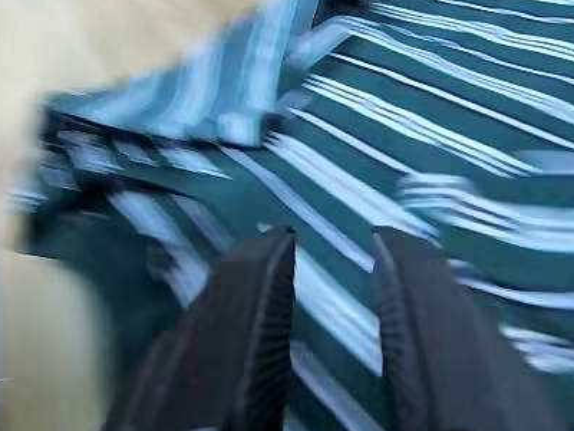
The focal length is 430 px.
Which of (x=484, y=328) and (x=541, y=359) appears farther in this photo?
(x=541, y=359)

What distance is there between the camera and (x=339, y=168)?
6.76 inches

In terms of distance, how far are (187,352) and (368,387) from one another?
0.07m

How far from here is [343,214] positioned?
158 mm

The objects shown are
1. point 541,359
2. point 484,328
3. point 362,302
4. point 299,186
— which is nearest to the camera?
point 484,328

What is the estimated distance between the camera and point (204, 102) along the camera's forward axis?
230 mm

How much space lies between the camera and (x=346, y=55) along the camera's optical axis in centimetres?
21.6

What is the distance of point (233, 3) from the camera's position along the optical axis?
319 millimetres

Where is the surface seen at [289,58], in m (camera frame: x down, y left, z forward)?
(-0.083, -0.001, 0.227)

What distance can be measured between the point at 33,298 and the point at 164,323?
7.9cm

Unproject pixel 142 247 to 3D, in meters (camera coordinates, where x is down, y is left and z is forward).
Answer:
(0.013, 0.059, 0.189)

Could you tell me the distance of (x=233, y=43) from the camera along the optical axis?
0.829ft

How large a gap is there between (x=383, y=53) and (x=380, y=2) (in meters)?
0.05

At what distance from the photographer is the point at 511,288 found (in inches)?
4.74

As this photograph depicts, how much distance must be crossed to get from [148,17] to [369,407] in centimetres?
35.4

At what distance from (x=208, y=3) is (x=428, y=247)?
0.31m

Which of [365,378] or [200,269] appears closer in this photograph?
[365,378]

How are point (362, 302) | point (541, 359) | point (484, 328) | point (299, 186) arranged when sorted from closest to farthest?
point (484, 328) → point (541, 359) → point (362, 302) → point (299, 186)

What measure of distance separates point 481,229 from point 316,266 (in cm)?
5.6

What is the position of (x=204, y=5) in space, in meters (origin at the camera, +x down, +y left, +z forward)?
(-0.163, 0.063, 0.340)

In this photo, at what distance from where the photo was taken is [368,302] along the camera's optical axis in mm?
136

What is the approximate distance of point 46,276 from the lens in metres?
0.21

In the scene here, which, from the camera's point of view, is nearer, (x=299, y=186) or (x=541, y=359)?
(x=541, y=359)
